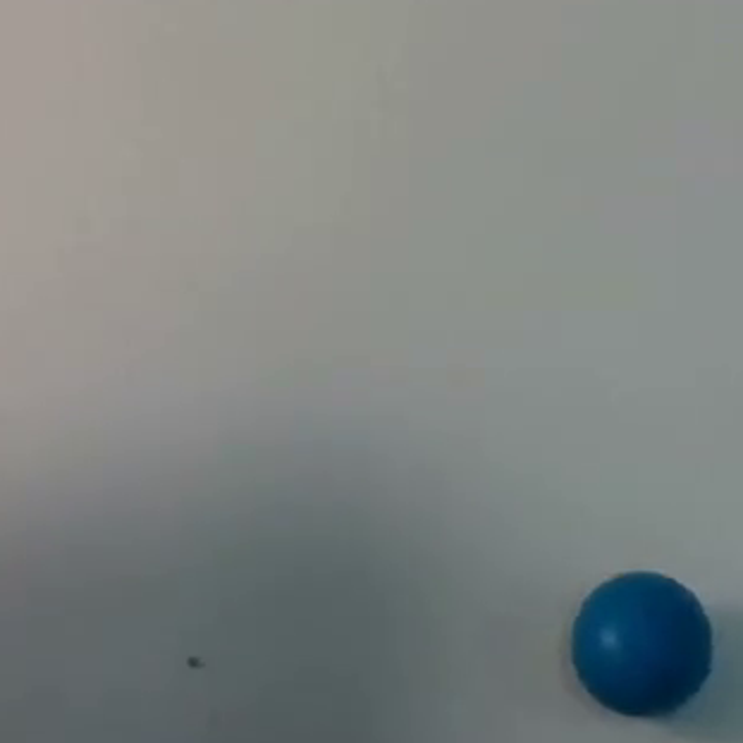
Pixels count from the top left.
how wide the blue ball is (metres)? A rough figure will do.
0.04
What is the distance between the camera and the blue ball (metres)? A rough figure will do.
0.44
